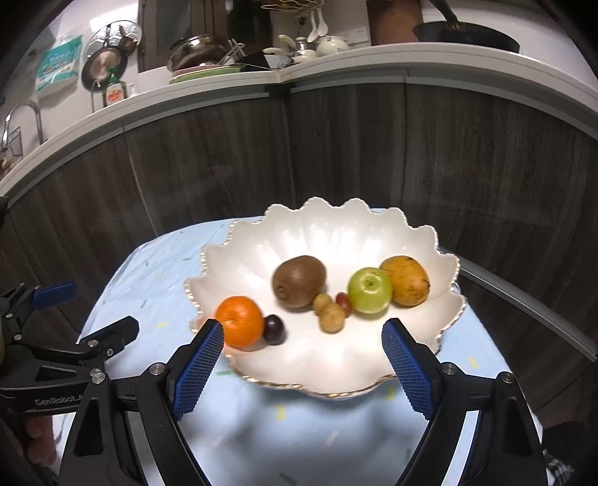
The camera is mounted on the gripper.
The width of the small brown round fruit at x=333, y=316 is 0.025 metres.
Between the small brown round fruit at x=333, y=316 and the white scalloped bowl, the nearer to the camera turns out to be the small brown round fruit.
